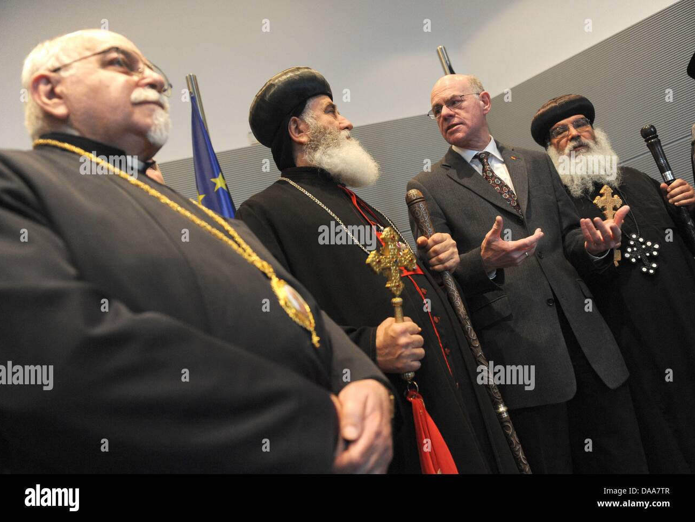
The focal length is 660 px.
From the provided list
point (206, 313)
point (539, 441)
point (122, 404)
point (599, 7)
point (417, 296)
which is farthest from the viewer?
point (599, 7)

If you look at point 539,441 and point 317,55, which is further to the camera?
point 317,55

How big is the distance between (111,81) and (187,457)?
103 cm

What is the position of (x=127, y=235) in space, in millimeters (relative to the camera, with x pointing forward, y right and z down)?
(1389, -466, -53)

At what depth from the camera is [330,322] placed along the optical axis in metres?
1.77

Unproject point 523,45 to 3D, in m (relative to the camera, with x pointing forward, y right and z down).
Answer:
(5.83, 1.56, -1.91)

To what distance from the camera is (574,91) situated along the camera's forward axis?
5.31 metres

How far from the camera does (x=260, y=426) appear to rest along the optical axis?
121cm

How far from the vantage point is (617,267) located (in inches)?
137

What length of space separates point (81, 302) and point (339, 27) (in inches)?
210

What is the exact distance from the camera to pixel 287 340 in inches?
58.5

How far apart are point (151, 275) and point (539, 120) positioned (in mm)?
3520

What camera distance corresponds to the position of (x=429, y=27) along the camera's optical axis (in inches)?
246

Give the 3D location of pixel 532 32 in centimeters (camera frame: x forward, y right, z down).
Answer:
(577, 163, -200)

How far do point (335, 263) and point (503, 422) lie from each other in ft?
3.00

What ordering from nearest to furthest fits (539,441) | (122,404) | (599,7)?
(122,404), (539,441), (599,7)

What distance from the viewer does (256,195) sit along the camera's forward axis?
2730mm

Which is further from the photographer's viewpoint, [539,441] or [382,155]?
[382,155]

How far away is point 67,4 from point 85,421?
5.37 meters

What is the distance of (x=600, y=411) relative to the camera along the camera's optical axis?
3.10 meters

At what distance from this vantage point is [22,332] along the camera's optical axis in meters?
1.16

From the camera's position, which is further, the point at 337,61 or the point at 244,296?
the point at 337,61

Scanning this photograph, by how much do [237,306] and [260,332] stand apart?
8 cm
